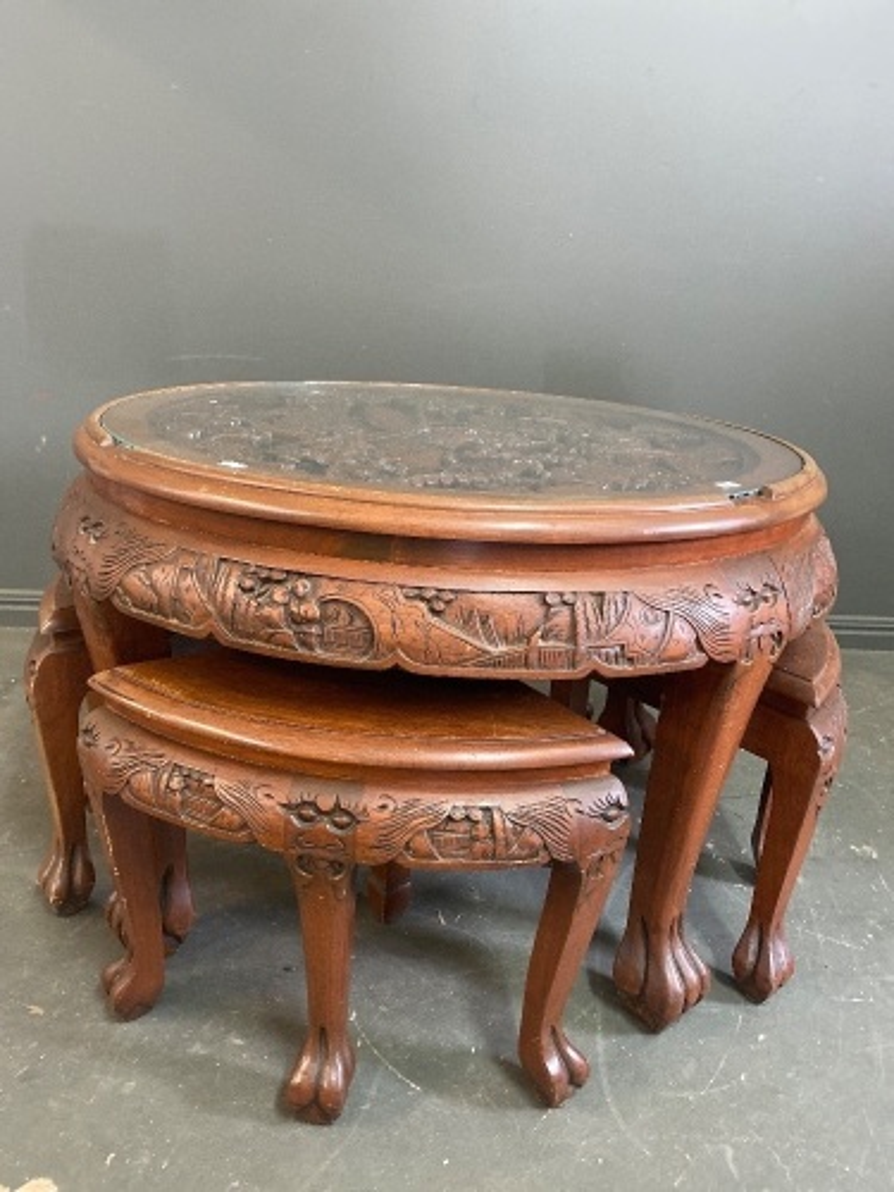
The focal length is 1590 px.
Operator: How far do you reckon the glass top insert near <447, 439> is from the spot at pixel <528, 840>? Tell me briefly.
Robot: About 0.59 m, straight-line.
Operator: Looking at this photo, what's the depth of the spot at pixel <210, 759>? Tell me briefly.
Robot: Roughly 1.56 m from the viewpoint.
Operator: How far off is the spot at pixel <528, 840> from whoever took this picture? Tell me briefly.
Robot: Close to 1.55 m.
